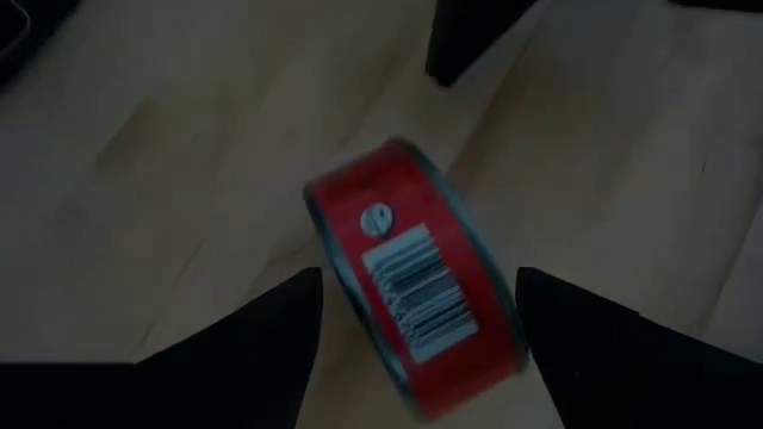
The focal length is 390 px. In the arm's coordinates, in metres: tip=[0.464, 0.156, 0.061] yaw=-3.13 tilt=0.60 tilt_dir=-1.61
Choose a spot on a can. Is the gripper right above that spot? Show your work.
Can: at (422, 281)
Spot straight below the gripper: (421, 281)
Error right in the image ~ -0.001 m
Error up in the image ~ -0.001 m
Image right, in the arm's axes = (cos(yaw), sin(yaw)) = (cos(-3.13), sin(-3.13)) = (-1.000, -0.012)
Image up, in the arm's axes = (-sin(yaw), cos(yaw)) = (0.012, -1.000)
Move = error right * image right + error up * image up = -0.001 * (-1.000, -0.012) + (-0.001) * (0.012, -1.000) = (0.001, 0.001) m
New position = tip + move = (0.464, 0.156) + (0.001, 0.001) = (0.465, 0.157) m
Length of the move = sqrt(0.001**2 + 0.001**2) = 0.001 m
Lined up (within 0.02 m)? 0.001 < 0.02, so yes
